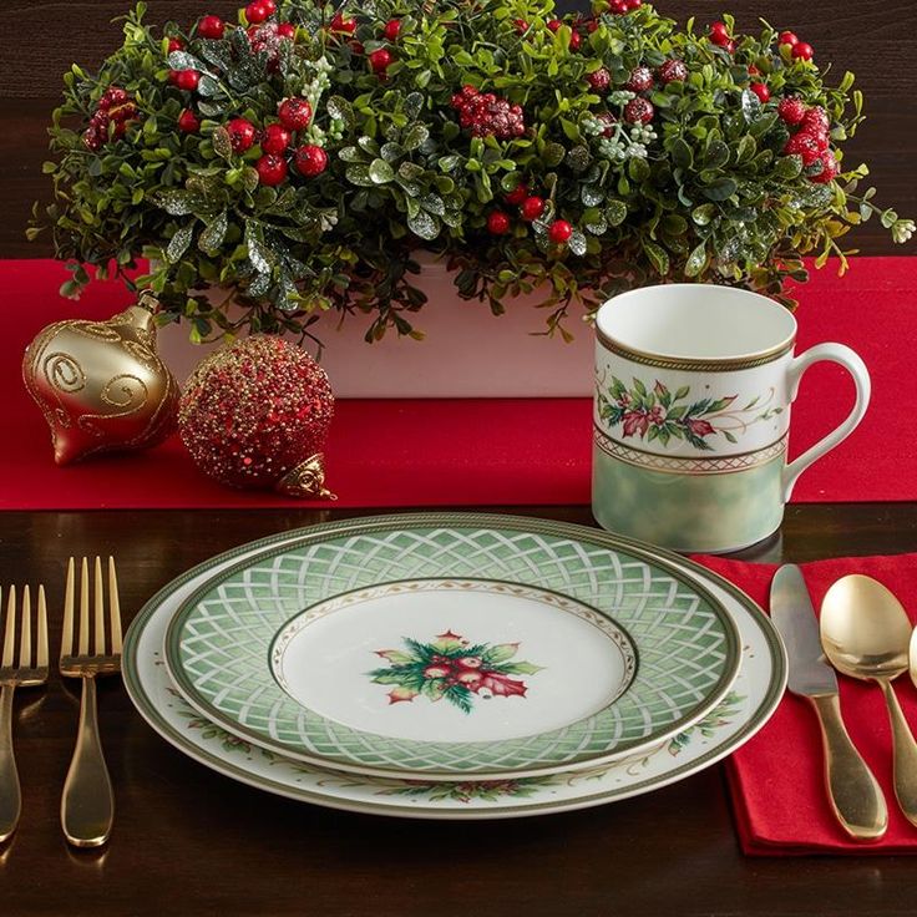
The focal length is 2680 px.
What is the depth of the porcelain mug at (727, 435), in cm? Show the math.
Opposite edges: (593, 411), (867, 411)
Real span across the view ≈ 13.7 cm
Span in the image = 867 - 593 = 274 px
Depth = focal length · real span / span in the image = 2680 · 13.7 / 274 = 134.0 cm
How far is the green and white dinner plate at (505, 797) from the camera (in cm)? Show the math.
Opposite edges: (122, 681), (785, 694)
Real span across the view ≈ 27.5 cm
Span in the image = √((785 - 122)² + (694 - 681)²) = 663 px
Depth = focal length · real span / span in the image = 2680 · 27.5 / 663 = 111.2 cm
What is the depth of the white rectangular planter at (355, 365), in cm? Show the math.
Opposite edges: (158, 335), (593, 335)
Real span across the view ≈ 24.8 cm
Span in the image = 593 - 158 = 435 px
Depth = focal length · real span / span in the image = 2680 · 24.8 / 435 = 152.8 cm
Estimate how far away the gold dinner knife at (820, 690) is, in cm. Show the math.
Opposite edges: (775, 571), (873, 840)
Real span across the view ≈ 12.6 cm
Span in the image = √((873 - 775)² + (840 - 571)²) = 286 px
Depth = focal length · real span / span in the image = 2680 · 12.6 / 286 = 118.1 cm
